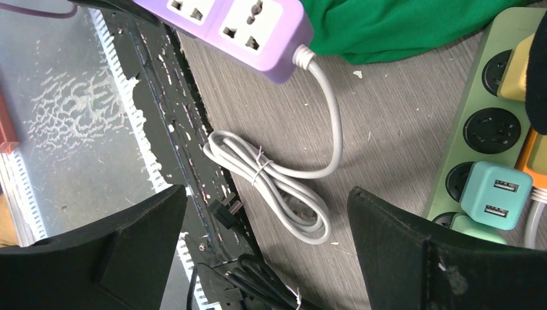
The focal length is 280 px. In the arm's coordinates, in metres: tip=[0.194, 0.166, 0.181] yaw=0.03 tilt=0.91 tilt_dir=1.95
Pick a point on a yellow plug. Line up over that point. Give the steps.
Yellow plug: at (511, 90)
Going straight down, the gripper lands at: (322, 171)
Gap right in the image ≈ 0.138 m
Gap up in the image ≈ 0.062 m
Image right, in the arm's axes = (cos(yaw), sin(yaw)) = (cos(0.03), sin(0.03)) = (1.000, 0.030)
Image up, in the arm's axes = (-sin(yaw), cos(yaw)) = (-0.030, 1.000)
Move = gap right × image right + gap up × image up = 0.138 × (1.000, 0.030) + 0.062 × (-0.030, 1.000) = (0.136, 0.066) m
Target = tip + move = (0.194, 0.166) + (0.136, 0.066) = (0.330, 0.232) m
Length of the move = √(0.136² + 0.066²) = 0.151 m
Lined up before moving (within 0.02 m)? 0.151 ≥ 0.02, so no
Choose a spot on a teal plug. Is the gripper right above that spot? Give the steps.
Teal plug: at (498, 185)
Going straight down, the gripper lands at: (322, 171)
Gap right in the image ≈ 0.128 m
Gap up in the image ≈ -0.002 m
Image right, in the arm's axes = (cos(yaw), sin(yaw)) = (cos(0.03), sin(0.03)) = (1.000, 0.030)
Image up, in the arm's axes = (-sin(yaw), cos(yaw)) = (-0.030, 1.000)
Move = gap right × image right + gap up × image up = 0.128 × (1.000, 0.030) + (-0.002) × (-0.030, 1.000) = (0.128, 0.002) m
Target = tip + move = (0.194, 0.166) + (0.128, 0.002) = (0.322, 0.168) m
Length of the move = √(0.128² + 0.002²) = 0.128 m
Lined up (within 0.02 m)? 0.128 ≥ 0.02, so no
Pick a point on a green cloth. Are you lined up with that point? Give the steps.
Green cloth: at (369, 30)
Going straight down, the gripper lands at: (322, 171)
Gap right in the image ≈ 0.043 m
Gap up in the image ≈ 0.126 m
Image right, in the arm's axes = (cos(yaw), sin(yaw)) = (cos(0.03), sin(0.03)) = (1.000, 0.030)
Image up, in the arm's axes = (-sin(yaw), cos(yaw)) = (-0.030, 1.000)
Move = gap right × image right + gap up × image up = 0.043 × (1.000, 0.030) + 0.126 × (-0.030, 1.000) = (0.039, 0.127) m
Target = tip + move = (0.194, 0.166) + (0.039, 0.127) = (0.233, 0.293) m
Length of the move = √(0.039² + 0.127²) = 0.133 m
Lined up (within 0.02 m)? 0.133 ≥ 0.02, so no
